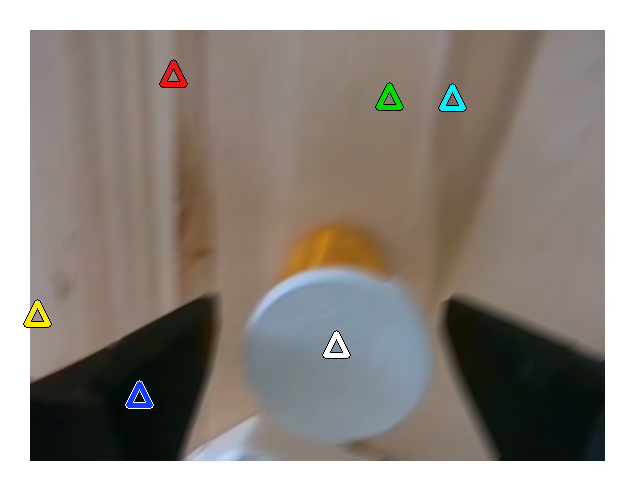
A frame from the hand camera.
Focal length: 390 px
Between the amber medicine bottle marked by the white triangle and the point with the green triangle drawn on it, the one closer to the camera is the amber medicine bottle marked by the white triangle.
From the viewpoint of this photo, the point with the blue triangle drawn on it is 6.3 centimeters away.
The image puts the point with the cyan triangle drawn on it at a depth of 13.9 centimeters.
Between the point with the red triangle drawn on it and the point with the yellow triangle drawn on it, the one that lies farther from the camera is the point with the yellow triangle drawn on it.
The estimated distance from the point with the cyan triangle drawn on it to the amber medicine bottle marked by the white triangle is 10.0 centimeters.
